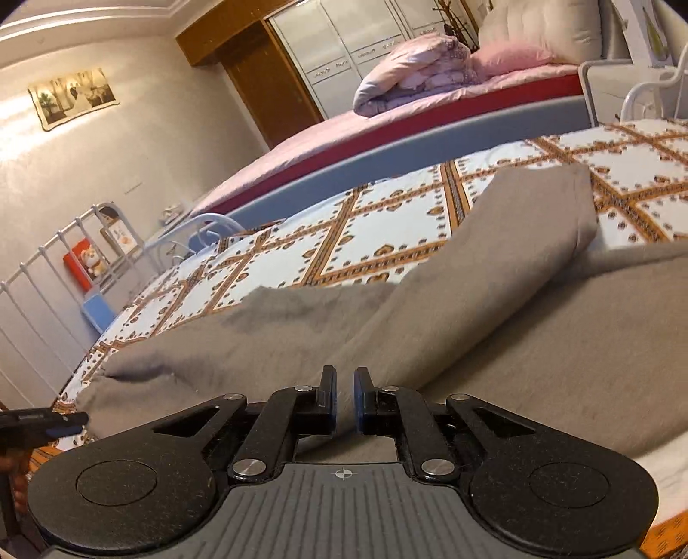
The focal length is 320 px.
Query: Of the folded quilt at 421,64 and point 314,32, which one is farther from the camera?
A: the folded quilt at 421,64 B: point 314,32
Result: B: point 314,32
Query: Camera-to-point 118,117 range?
A: 211.1 cm B: 84.1 cm C: 133.3 cm D: 53.1 cm
Result: A: 211.1 cm
Query: From where the camera stands, is the pants at 494,309 or the grey rail at 430,151 closer?
A: the pants B: the grey rail
Result: A: the pants
Query: How far into the scene is the pink sheet at 386,116, counting from the camera?
A: 187.4 cm B: 104.5 cm C: 335.9 cm D: 58.3 cm
Result: B: 104.5 cm
Query: Do you think point 195,97 or point 87,416 is closer to the camera?
A: point 87,416 B: point 195,97
Result: A: point 87,416
